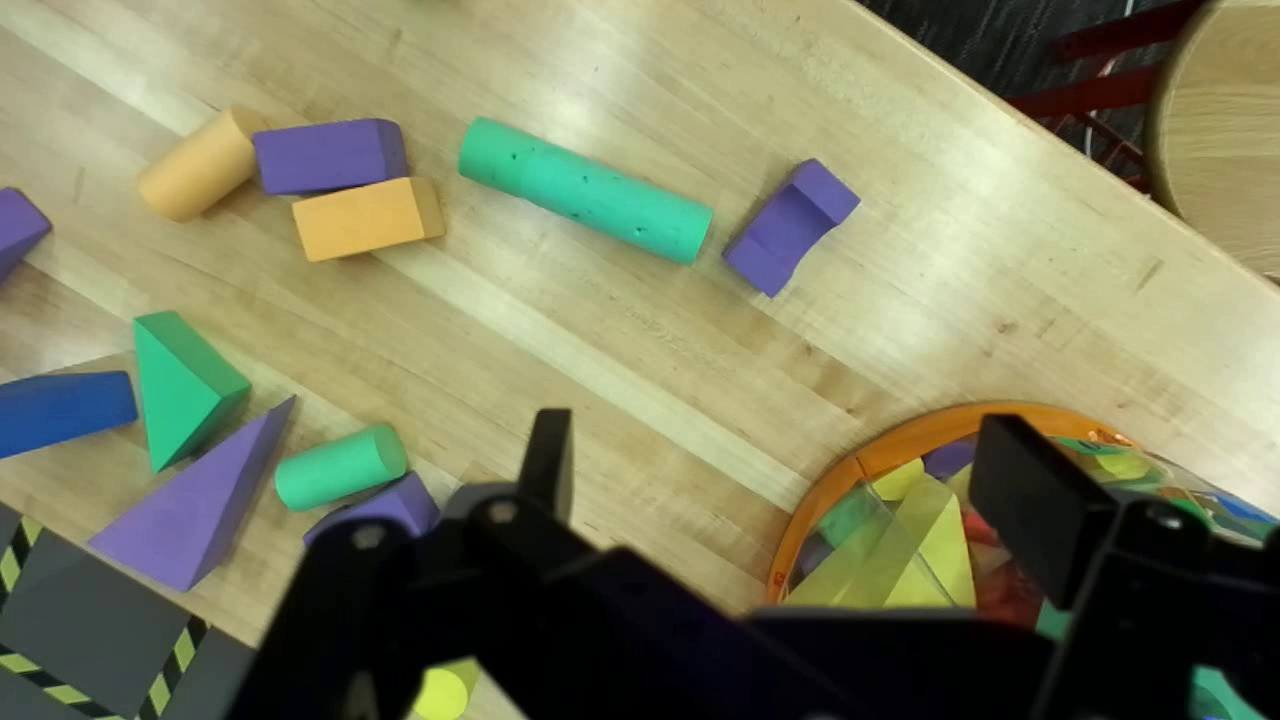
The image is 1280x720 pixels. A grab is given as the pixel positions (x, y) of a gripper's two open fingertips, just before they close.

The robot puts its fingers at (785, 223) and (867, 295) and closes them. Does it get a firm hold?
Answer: No

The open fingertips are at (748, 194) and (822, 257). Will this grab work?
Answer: Yes

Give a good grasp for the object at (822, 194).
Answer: [[748, 196], [819, 258]]

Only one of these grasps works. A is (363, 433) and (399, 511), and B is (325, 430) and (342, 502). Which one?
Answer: B

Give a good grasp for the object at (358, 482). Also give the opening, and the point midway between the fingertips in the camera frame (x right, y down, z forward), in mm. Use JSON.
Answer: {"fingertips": [[326, 414], [367, 507]], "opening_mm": 70, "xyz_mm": [-200, 68, 501]}

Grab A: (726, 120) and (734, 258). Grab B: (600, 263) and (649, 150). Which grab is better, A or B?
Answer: B

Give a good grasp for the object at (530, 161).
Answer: [[570, 236], [604, 147]]

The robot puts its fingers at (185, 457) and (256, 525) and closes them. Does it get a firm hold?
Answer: Yes

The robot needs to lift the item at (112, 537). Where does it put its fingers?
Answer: [[192, 450], [259, 529]]

